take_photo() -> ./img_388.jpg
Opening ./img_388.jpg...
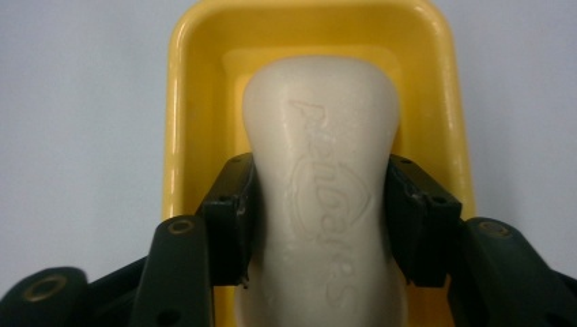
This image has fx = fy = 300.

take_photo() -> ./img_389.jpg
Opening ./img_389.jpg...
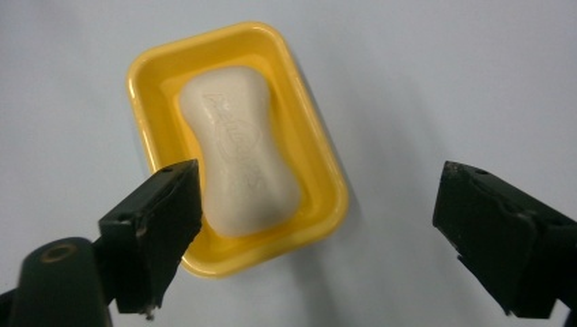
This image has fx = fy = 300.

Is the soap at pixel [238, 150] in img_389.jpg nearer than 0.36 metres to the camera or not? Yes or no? yes
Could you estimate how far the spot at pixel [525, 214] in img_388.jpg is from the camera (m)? 0.120
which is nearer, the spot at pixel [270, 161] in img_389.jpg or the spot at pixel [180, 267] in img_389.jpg spot at pixel [270, 161] in img_389.jpg
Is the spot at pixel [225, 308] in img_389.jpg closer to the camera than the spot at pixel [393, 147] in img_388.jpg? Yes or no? no
